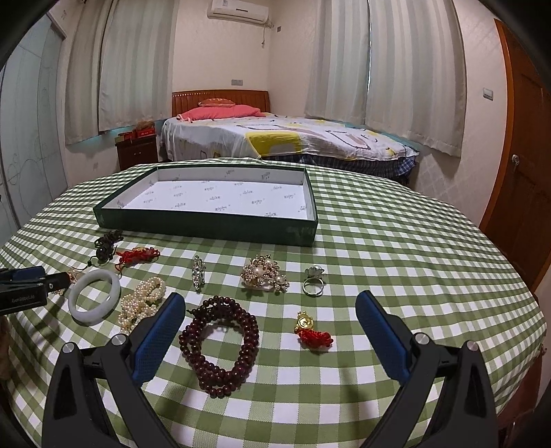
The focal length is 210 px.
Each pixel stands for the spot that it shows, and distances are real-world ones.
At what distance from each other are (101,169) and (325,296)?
2801 mm

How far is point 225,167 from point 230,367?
371mm

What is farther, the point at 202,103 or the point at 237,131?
the point at 202,103

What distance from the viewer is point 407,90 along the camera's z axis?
1042 mm

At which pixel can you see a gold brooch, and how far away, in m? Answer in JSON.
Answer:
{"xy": [263, 274], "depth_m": 0.188}

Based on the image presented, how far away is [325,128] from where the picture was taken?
1.145m

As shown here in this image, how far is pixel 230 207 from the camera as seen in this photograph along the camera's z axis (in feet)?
1.046

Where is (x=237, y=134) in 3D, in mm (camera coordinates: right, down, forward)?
(-105, -348, 655)

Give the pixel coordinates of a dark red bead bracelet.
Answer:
[251,341]

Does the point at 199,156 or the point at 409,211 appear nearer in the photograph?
the point at 409,211

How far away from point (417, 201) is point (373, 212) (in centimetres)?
19.6

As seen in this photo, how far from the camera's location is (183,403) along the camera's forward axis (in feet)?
0.311

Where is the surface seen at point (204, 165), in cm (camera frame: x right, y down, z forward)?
(-13.2, -14.8, 40.8)

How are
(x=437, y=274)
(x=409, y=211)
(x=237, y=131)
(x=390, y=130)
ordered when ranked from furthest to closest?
1. (x=390, y=130)
2. (x=237, y=131)
3. (x=409, y=211)
4. (x=437, y=274)

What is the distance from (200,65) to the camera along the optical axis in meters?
1.912

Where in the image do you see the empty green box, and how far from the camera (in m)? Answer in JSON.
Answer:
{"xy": [207, 227], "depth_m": 0.242}

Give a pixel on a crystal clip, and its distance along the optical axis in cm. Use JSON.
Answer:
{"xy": [199, 272], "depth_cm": 19.0}

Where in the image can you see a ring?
(314, 271)

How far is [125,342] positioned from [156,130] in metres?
2.651

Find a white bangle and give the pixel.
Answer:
(73, 300)

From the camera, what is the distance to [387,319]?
8.0cm

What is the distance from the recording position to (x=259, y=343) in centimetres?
14.2

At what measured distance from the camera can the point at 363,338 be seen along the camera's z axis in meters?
0.143
